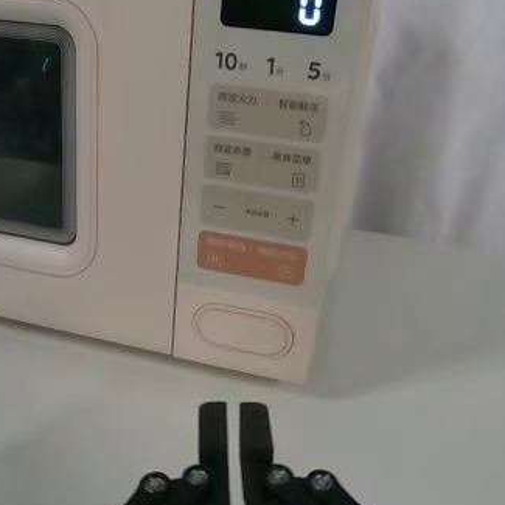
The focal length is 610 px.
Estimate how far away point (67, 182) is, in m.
0.35
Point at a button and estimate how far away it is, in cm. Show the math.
Position in the image: (232, 328)
Edges: (192, 320), (293, 340)
Apparent size = sqrt((293 - 192)^2 + (340 - 320)^2) = 103 px
Physical size: about 5.8 cm
Distance = focal length * physical size / apparent size = 610 * 5.8 / 103 = 34.3 cm
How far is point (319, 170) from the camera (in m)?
0.30
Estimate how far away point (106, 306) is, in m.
0.36
